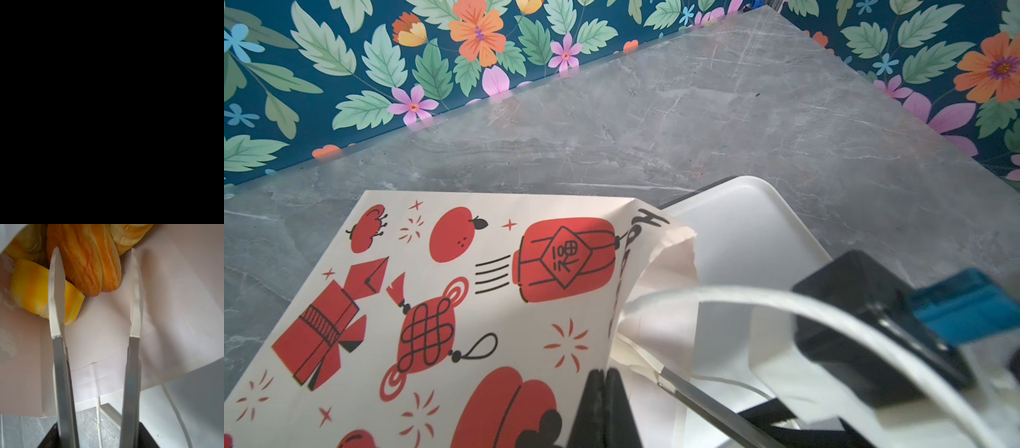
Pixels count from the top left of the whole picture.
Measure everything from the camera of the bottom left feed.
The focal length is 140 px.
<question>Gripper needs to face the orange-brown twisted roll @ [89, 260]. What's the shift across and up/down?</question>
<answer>0.2 inches left, then 3.7 inches up</answer>
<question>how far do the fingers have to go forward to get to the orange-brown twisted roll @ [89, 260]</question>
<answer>3.6 inches</answer>
